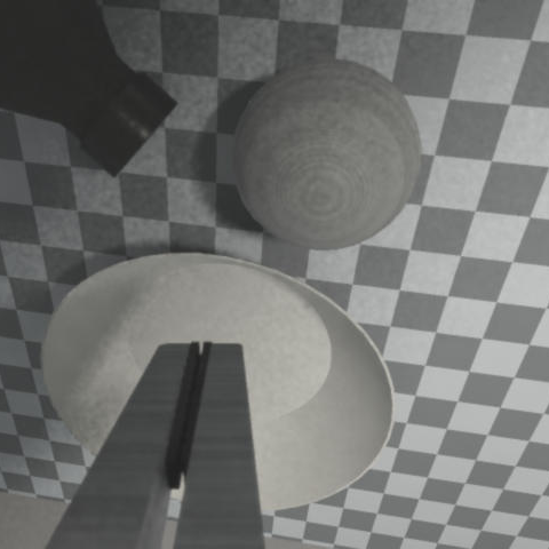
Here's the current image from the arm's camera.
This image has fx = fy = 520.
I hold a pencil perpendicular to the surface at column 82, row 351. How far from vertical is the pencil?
54°
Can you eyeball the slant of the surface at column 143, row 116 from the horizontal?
46°
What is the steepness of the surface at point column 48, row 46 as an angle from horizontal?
42°
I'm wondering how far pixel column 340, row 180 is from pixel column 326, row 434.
150 mm
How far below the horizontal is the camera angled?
56°
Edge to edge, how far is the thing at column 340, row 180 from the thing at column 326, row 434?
12 mm
